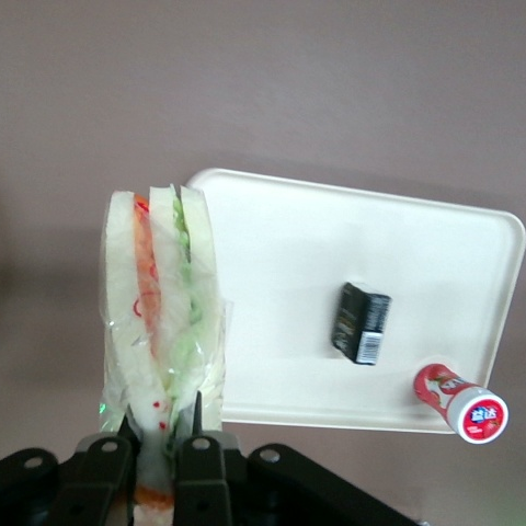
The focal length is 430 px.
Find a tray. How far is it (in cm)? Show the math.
Position in the image: (295, 240)
Edge pixels: (325, 426), (360, 191)
Size in pixels = √((360 - 325)² + (426 - 191)²) = 238 px
True size ≈ 27.1 cm
Depth = focal length × true size / size in pixels = 430 × 27.1 / 238 = 49.0 cm
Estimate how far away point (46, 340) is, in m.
0.436
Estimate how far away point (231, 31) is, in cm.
39.8
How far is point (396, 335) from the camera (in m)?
0.483
